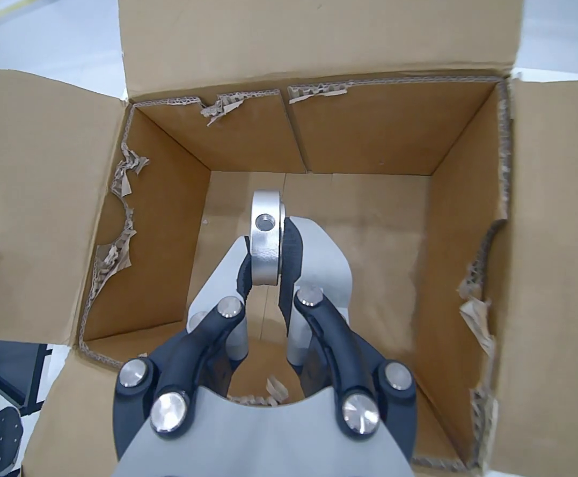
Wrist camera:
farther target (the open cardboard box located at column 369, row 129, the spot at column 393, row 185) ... the spot at column 393, row 185
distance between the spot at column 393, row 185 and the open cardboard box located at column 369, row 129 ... 11.6 cm
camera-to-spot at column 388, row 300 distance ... 31.0 cm
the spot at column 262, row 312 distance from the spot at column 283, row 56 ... 28.2 cm
